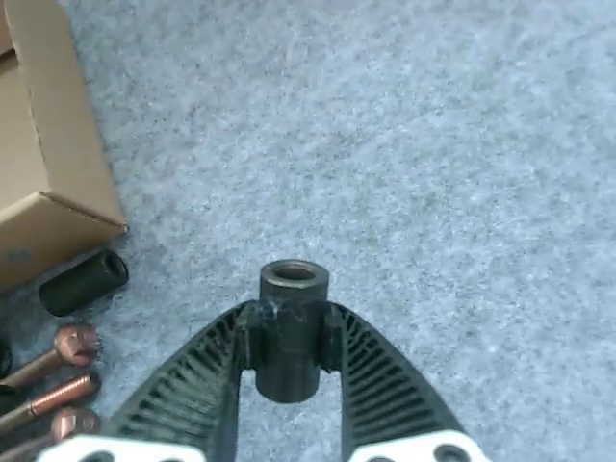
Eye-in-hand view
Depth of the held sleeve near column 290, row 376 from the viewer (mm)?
119 mm.

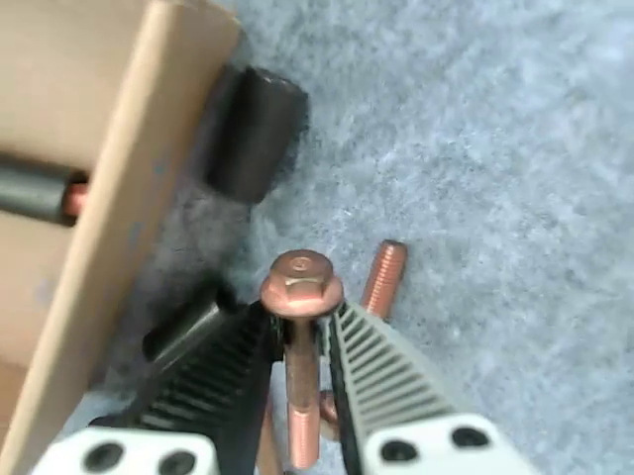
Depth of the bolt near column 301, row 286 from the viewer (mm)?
109 mm.

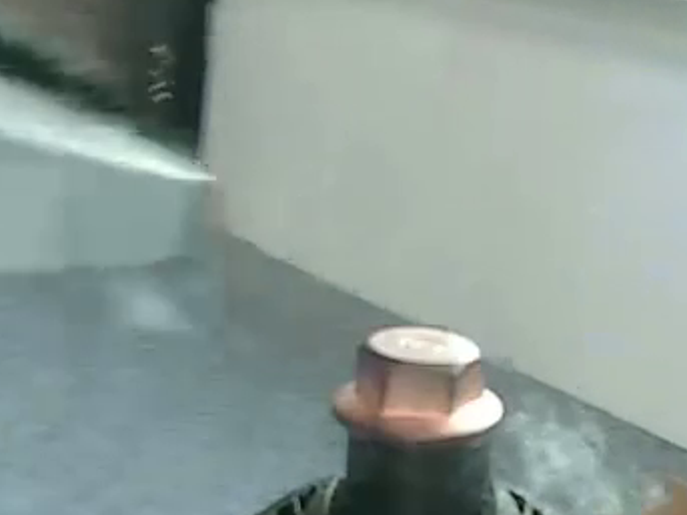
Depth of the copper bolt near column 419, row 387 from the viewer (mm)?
107 mm.

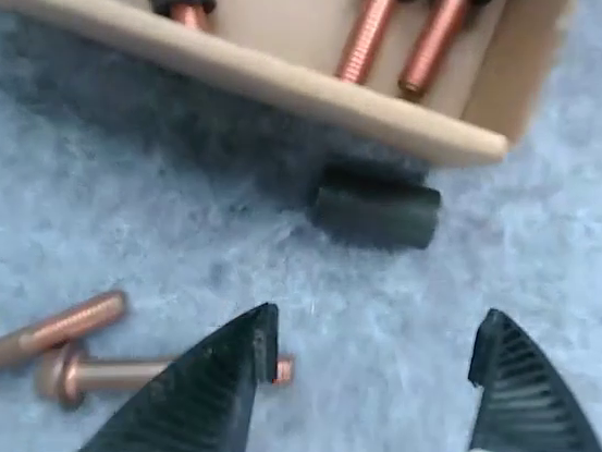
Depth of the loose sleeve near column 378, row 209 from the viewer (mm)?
134 mm.

